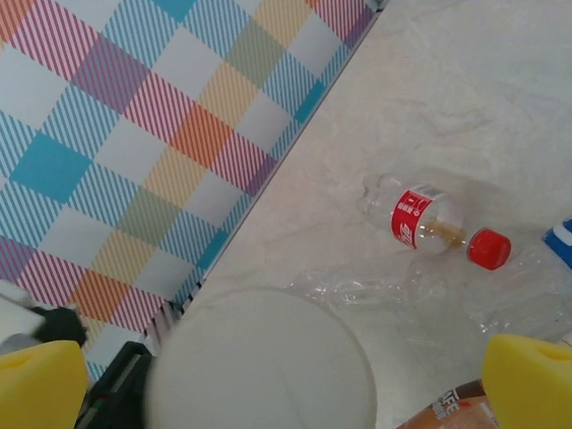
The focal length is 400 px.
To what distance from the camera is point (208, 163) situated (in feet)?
2.38

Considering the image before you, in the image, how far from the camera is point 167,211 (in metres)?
0.72

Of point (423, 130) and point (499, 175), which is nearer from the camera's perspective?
point (499, 175)

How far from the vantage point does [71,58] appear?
22.57 inches

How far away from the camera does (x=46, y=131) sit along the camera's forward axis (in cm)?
58.9

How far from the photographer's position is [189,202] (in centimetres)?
73.2

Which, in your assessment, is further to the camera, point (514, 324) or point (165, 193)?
point (165, 193)

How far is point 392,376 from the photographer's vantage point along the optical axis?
370 mm

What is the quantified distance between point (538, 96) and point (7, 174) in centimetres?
69.6

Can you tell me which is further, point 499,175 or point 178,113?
point 178,113

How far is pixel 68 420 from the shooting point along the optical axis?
8.6 cm

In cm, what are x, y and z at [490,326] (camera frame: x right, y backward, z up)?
(16.6, -32.9, -9.2)

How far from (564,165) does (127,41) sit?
59.0 cm

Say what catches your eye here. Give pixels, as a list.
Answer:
- white cap [260, 374]

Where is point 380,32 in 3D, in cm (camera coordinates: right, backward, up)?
(15.6, -65.7, 30.2)

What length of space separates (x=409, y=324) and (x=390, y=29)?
1.567ft

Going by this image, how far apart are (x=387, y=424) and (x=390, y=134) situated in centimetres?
33.9

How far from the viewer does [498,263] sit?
0.32 m
